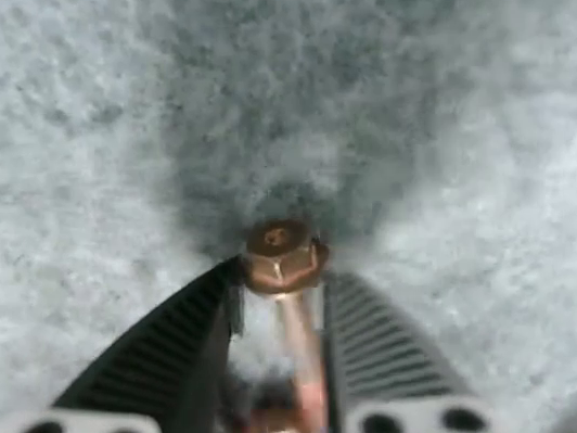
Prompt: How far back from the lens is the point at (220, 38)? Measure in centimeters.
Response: 9.6

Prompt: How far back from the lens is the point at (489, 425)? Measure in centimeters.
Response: 7.4

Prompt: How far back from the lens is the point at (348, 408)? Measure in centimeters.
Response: 7.9

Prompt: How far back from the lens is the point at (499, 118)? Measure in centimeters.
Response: 12.0

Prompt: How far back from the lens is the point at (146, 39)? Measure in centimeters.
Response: 9.3

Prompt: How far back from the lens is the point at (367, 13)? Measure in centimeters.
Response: 10.1

